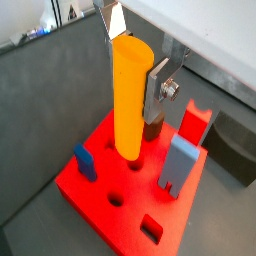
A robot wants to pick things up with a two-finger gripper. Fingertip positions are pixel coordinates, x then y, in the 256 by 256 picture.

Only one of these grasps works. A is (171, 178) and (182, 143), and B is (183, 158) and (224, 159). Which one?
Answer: A

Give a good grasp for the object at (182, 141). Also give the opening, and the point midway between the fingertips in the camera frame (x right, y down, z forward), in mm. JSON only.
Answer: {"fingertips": [[159, 150], [199, 175]], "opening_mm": 65, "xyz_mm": [84, 39, 244]}

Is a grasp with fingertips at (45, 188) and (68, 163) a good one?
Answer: No

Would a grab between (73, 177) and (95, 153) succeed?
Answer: Yes

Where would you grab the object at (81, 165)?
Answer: [[73, 166], [99, 164]]

